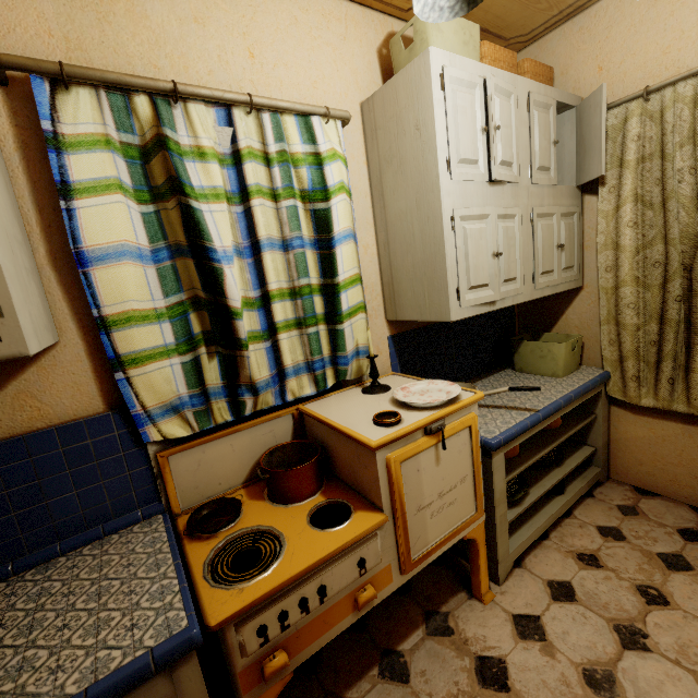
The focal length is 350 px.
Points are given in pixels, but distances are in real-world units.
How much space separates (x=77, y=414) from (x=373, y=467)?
1.08 meters

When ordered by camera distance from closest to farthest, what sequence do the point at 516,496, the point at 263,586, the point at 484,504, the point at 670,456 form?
the point at 263,586, the point at 484,504, the point at 516,496, the point at 670,456

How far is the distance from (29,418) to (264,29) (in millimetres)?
1777

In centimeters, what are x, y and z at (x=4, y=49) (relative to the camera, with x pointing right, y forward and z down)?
(-106, 107, -92)

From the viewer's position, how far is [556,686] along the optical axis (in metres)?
1.33

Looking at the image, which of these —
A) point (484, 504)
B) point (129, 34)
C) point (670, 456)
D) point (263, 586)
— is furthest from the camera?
point (670, 456)

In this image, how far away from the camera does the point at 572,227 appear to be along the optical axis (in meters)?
2.13

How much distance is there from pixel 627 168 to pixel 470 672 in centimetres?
258

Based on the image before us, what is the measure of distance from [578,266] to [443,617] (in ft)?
7.03

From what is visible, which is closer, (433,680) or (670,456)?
(433,680)

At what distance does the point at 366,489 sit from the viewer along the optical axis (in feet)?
4.36

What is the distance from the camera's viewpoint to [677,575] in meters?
1.69

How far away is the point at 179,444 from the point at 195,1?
1.75 meters

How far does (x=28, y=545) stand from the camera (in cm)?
119

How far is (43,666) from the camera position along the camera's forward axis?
84 centimetres

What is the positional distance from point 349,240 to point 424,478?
111 centimetres

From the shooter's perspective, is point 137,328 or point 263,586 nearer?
point 263,586

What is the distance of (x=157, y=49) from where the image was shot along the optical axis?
4.22 feet

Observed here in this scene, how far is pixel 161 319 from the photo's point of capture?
1.34 m

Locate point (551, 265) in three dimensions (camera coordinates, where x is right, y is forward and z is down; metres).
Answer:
(1.17, 2.03, -0.48)

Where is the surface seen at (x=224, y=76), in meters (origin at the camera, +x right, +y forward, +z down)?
(-0.51, 1.42, -1.11)

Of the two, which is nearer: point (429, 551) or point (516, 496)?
point (429, 551)

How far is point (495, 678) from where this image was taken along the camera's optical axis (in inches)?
54.3
